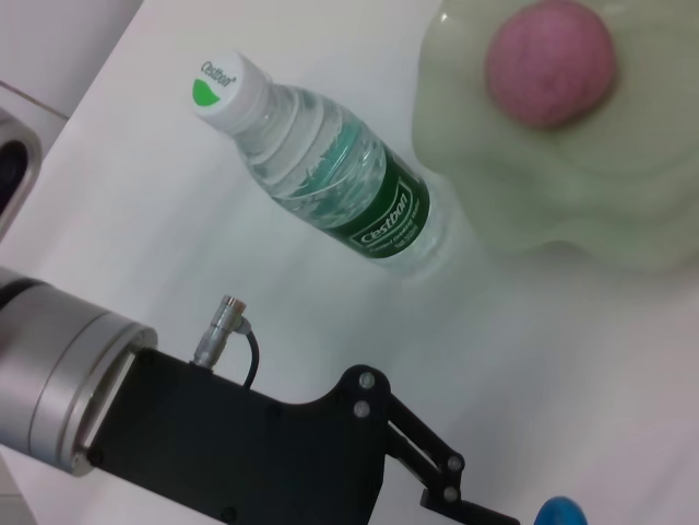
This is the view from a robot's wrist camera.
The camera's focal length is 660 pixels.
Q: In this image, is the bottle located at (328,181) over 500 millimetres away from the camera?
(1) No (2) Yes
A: (1)
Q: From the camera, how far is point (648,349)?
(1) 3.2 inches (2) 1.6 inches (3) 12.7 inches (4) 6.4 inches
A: (3)
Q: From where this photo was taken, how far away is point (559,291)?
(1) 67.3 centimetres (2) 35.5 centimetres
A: (2)
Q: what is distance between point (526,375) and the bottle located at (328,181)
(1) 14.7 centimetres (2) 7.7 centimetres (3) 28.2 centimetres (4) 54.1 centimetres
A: (1)
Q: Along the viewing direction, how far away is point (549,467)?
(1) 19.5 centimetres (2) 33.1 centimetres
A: (2)
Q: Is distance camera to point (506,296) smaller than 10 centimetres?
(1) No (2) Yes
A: (1)
